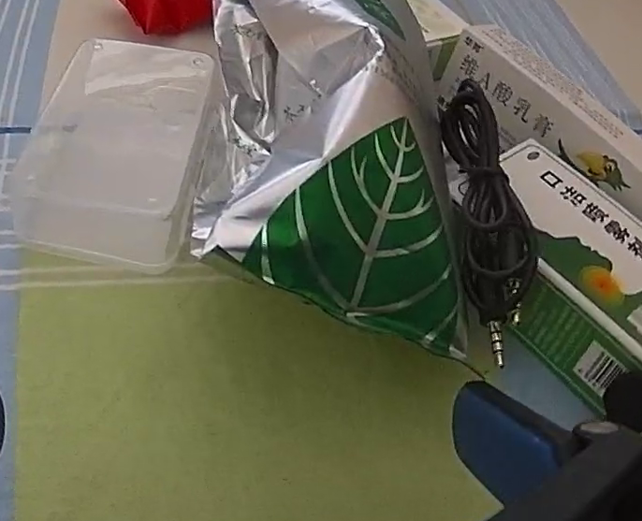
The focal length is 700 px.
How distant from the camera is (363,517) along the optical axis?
0.180 metres

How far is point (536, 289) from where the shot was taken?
0.209 metres

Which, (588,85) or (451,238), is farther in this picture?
(588,85)

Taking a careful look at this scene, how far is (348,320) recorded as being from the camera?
0.570ft

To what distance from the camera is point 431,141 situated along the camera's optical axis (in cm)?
20.6

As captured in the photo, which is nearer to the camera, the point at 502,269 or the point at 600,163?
the point at 502,269

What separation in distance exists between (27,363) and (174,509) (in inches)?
2.42

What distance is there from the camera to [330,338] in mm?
215

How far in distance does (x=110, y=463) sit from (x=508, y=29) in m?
0.304

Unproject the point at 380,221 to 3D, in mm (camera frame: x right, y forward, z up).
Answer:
(15, 178, 10)

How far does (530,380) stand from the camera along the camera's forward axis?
0.714 ft

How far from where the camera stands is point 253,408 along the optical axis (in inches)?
7.68

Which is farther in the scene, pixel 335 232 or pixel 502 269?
pixel 502 269

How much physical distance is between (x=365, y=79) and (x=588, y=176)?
10.5 centimetres

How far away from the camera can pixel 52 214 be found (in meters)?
0.220

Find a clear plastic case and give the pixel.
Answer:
[122,155]

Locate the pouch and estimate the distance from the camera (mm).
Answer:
(319, 145), 184 mm

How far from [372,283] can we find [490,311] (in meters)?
0.052

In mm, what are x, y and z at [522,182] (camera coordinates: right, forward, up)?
(71, 236, 26)
